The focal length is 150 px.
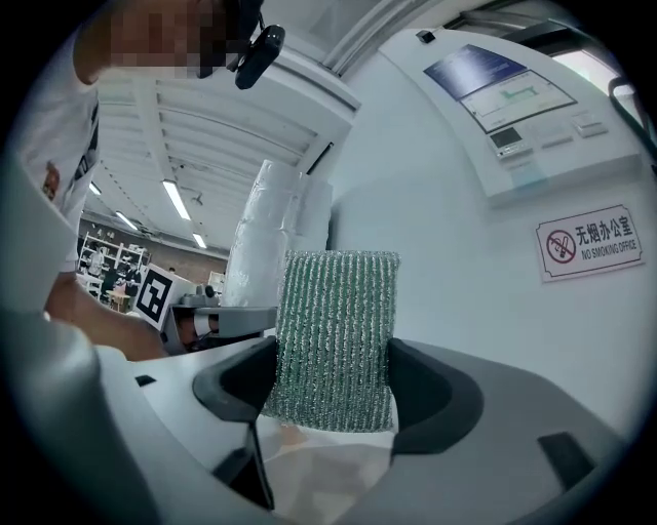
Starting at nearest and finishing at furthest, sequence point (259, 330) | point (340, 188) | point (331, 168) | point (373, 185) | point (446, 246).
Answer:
point (259, 330), point (446, 246), point (373, 185), point (340, 188), point (331, 168)

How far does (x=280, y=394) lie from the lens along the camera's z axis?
7.6cm

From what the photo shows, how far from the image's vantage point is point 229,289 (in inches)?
17.15

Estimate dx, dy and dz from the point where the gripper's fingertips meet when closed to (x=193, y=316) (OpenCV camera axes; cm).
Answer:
(-14.3, 0.6, 2.5)

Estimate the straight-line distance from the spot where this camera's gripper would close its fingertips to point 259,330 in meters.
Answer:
0.09

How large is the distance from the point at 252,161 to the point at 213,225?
93.54 inches

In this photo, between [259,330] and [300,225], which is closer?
[259,330]

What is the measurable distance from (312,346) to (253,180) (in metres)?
2.41

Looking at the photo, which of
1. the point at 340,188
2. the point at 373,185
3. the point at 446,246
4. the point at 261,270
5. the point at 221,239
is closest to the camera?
the point at 446,246

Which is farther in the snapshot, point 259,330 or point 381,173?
point 381,173

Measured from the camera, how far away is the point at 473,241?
270mm

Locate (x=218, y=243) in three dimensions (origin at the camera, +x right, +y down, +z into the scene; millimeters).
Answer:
(-3476, -590, 4145)

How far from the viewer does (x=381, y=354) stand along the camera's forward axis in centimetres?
8.2

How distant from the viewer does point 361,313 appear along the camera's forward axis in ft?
0.31

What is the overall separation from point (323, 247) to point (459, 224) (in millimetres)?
483

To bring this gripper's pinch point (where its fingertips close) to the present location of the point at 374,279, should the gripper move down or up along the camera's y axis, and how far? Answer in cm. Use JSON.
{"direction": "up", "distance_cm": 4.2}

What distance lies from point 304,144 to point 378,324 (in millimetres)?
1803

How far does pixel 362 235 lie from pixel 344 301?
1.715 feet

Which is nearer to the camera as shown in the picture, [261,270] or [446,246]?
[446,246]

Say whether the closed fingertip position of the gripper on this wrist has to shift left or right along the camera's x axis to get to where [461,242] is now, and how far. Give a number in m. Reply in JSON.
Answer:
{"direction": "right", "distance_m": 0.309}

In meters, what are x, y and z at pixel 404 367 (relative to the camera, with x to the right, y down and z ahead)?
(0.036, 0.052, 0.063)

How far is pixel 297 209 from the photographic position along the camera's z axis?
2.012 ft

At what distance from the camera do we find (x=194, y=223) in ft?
9.66

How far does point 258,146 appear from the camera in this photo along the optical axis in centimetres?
137.3

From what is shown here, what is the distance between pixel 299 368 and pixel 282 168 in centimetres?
75.4

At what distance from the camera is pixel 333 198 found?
2.910ft

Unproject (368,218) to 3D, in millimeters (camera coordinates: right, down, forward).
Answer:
(146, -172, 585)
